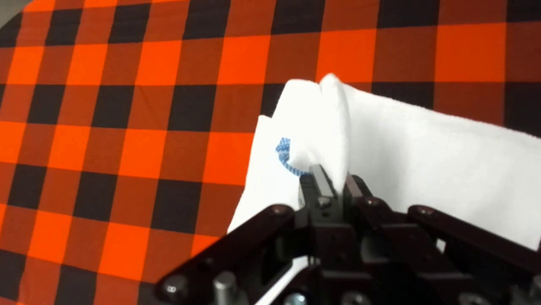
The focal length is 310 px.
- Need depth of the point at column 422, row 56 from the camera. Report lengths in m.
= 0.221
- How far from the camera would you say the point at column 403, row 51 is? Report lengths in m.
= 0.225
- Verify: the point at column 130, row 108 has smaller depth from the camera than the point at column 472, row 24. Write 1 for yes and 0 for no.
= 0
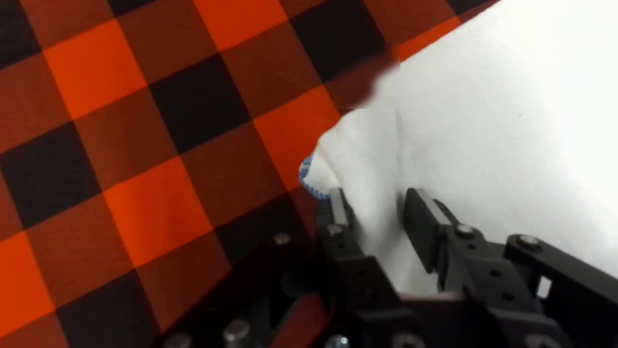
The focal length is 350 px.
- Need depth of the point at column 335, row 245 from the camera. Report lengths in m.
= 0.119
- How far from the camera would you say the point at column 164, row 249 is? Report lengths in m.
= 0.176
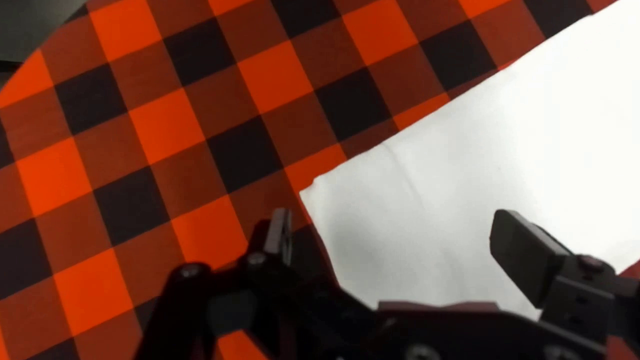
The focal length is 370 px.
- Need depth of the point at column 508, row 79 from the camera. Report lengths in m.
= 0.254
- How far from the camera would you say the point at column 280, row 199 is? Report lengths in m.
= 0.247
